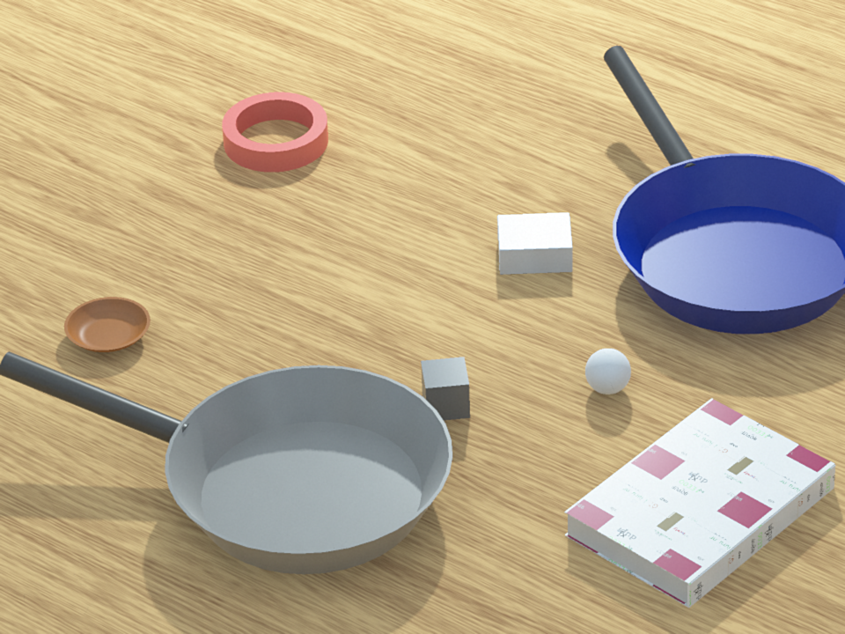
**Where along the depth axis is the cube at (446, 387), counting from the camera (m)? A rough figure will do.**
2.6 meters.

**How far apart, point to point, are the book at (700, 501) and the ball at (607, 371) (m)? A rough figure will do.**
0.2 meters.

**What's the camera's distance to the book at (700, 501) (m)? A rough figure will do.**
2.5 meters.

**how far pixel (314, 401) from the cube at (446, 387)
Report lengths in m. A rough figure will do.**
0.1 meters.

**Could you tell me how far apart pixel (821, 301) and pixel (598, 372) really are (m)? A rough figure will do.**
0.2 meters.

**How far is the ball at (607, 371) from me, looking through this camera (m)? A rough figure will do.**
2.7 meters.

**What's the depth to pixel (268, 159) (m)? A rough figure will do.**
3.0 meters.

